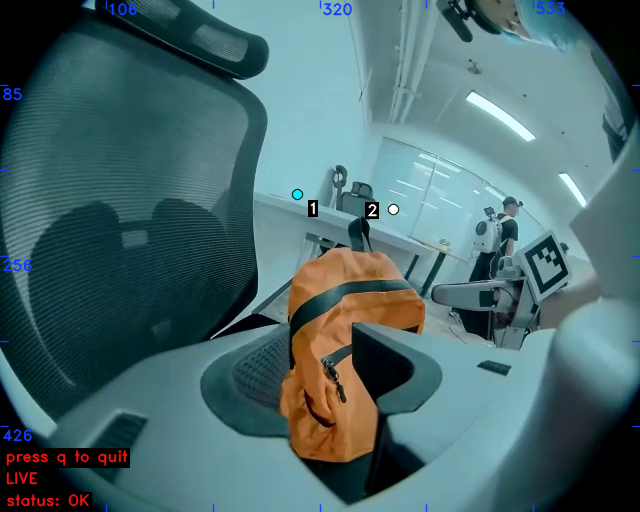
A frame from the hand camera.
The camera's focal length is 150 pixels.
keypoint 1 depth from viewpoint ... 0.91m
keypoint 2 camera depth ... 2.68m
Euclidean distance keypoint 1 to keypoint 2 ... 2.39m
